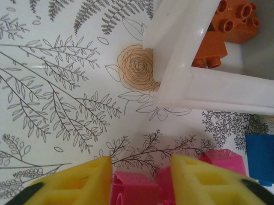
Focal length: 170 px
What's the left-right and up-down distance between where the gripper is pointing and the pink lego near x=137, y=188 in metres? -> left 0.002 m, down 0.005 m
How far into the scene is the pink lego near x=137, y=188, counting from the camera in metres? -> 0.085 m
